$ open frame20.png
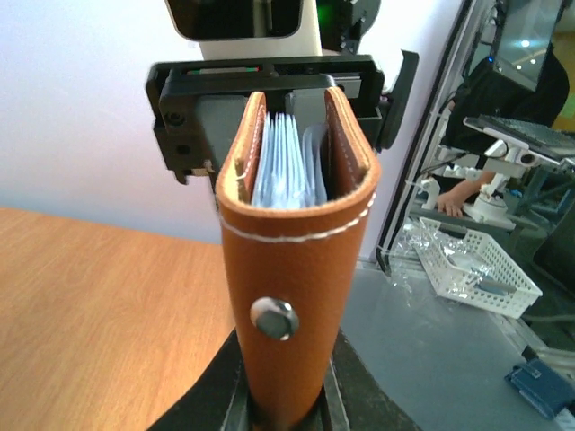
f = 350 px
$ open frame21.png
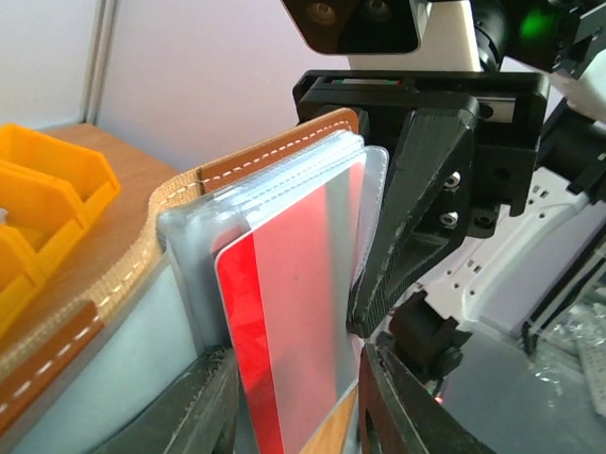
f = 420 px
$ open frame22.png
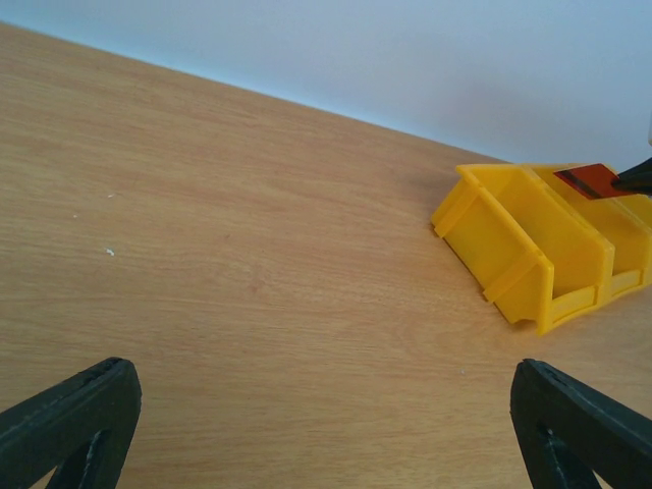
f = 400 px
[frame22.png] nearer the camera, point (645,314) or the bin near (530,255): bin near (530,255)
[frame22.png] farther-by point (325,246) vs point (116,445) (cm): 29
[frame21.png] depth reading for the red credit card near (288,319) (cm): 10
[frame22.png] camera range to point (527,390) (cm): 9
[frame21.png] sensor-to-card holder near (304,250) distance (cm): 10
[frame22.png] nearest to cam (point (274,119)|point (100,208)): point (100,208)
